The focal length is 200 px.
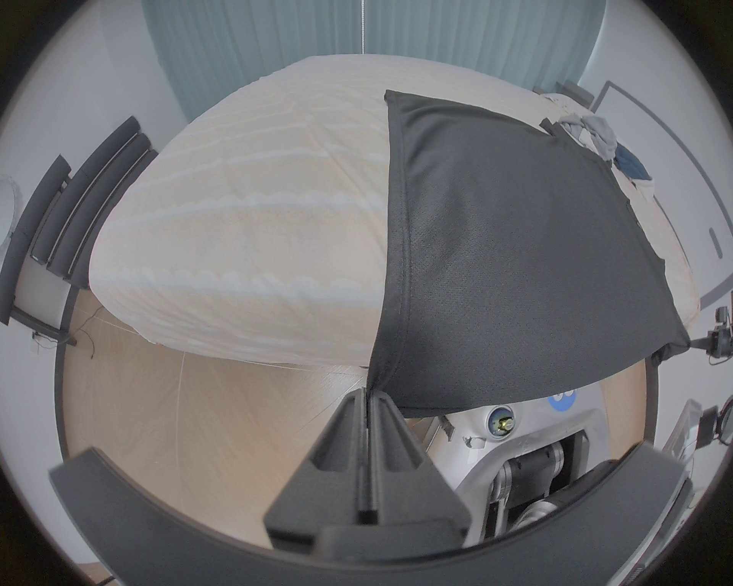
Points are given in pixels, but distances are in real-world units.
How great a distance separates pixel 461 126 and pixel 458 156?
0.093 m

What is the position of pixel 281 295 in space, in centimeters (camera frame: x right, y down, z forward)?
(-5.7, 0.2, 13.0)

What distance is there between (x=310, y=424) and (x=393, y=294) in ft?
1.532

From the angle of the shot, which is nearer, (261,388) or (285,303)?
(285,303)

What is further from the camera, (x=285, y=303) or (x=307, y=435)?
(x=307, y=435)

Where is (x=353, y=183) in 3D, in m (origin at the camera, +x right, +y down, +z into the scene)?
(-0.010, -0.093, 0.155)

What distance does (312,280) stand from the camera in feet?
0.424

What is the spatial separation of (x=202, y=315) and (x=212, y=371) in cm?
51.1

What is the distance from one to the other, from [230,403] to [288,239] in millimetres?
568

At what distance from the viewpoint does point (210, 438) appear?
39.9 cm

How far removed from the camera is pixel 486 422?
0.719 feet

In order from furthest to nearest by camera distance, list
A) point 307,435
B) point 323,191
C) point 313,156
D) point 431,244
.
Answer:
point 307,435
point 313,156
point 323,191
point 431,244

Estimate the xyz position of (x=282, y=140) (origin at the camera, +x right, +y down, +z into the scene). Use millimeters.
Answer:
(-98, -182, 189)

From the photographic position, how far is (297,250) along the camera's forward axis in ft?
0.434

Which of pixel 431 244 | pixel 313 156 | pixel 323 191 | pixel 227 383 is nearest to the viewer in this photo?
pixel 431 244

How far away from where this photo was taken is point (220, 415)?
0.430 meters

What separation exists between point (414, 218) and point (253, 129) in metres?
0.284

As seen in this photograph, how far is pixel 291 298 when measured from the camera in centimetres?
13.1

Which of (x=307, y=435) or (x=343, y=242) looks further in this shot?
(x=307, y=435)

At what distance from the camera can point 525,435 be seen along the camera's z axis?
0.689 feet

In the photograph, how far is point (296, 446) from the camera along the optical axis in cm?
40.3

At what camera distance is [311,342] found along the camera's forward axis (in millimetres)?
166

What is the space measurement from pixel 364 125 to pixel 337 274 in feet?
0.706
